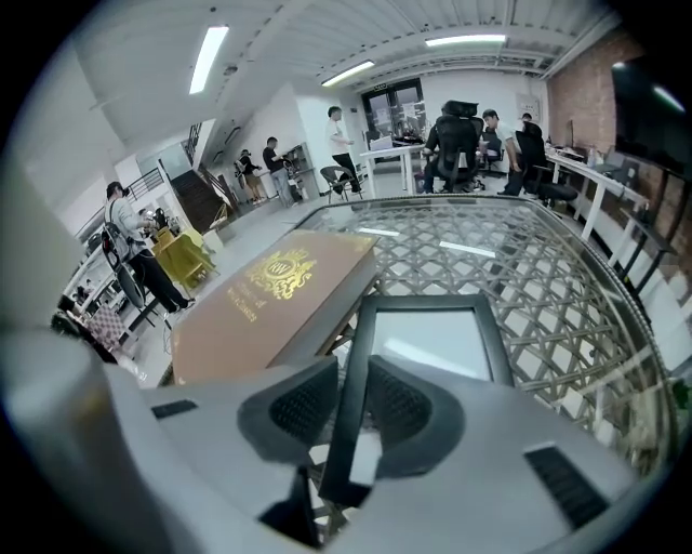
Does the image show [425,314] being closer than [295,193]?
Yes

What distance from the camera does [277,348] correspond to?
0.297 feet

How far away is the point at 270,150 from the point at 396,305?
3.911 m

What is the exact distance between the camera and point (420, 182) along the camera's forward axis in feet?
7.352

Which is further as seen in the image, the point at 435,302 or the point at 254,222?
the point at 254,222

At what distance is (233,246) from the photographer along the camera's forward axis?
2.521 meters

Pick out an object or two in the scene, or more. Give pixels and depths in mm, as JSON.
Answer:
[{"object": "brown box", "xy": [270, 299], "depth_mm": 126}]

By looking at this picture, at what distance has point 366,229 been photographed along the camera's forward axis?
0.315 meters

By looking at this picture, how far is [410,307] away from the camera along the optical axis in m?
0.149

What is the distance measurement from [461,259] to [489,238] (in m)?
0.083

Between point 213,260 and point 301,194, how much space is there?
228.0 centimetres

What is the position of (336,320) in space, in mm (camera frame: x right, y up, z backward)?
(-14, -41, -141)

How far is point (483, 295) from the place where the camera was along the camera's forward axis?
140 millimetres

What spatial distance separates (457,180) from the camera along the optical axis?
1415 millimetres

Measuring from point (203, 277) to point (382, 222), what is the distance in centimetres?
270.8

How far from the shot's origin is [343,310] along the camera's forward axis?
0.145 metres

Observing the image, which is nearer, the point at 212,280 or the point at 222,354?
the point at 222,354

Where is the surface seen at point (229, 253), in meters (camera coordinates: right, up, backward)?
(-2.019, 0.343, -2.285)
